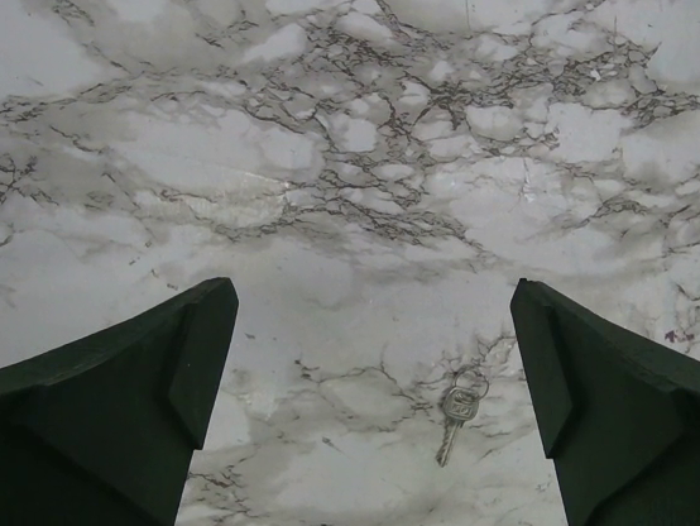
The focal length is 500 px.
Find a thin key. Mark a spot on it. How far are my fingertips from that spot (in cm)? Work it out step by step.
Where the fingertips would meet: at (373, 291), depth: about 14.9 cm
Thin key: at (460, 406), depth: about 32.6 cm
Forward = object depth - fingertip depth = 32.6 - 14.9 = 17.7 cm
Right of the fingertips: about 4.9 cm
Down from the fingertips: about 9.9 cm
Total distance = sqrt(forward^2 + right^2 + down^2) = sqrt(17.7^2 + 4.9^2 + 9.9^2) = 20.9 cm
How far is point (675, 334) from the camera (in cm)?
36.1
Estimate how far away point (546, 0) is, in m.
0.336
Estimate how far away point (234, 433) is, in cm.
30.0
